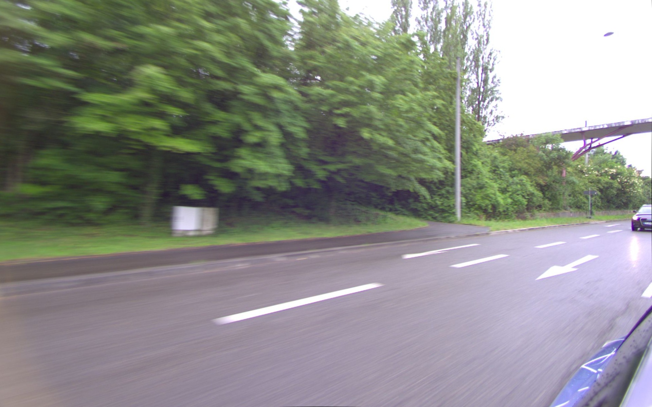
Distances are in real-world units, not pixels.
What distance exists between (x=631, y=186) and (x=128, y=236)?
48513mm

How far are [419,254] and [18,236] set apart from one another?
1121 cm

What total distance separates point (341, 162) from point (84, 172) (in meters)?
9.17

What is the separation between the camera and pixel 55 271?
21.0 ft

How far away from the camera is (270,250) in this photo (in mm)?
9282

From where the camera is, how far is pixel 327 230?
46.4 ft

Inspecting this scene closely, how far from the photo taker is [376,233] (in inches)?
567

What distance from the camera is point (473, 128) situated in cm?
2561

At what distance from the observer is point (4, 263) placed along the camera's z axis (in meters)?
7.09

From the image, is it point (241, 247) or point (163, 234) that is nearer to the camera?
point (241, 247)

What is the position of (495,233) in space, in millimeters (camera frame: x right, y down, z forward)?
(8698, 1635, 16875)

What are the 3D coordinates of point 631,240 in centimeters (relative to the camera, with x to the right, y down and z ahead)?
(1278, 164, 1391)

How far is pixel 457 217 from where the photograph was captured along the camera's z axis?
915 inches

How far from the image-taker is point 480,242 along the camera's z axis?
1291cm

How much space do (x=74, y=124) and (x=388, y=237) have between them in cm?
1038

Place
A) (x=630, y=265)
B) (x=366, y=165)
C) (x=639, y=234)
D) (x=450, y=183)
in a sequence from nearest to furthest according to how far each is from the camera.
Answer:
(x=630, y=265)
(x=366, y=165)
(x=639, y=234)
(x=450, y=183)

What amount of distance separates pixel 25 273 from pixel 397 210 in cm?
2195

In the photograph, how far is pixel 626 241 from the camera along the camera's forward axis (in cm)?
1337

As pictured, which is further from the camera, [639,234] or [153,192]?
[639,234]

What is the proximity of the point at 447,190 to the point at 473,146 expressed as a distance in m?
4.67

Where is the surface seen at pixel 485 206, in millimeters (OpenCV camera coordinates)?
(11671, 429, 24010)

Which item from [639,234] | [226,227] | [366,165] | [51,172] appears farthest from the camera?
[639,234]
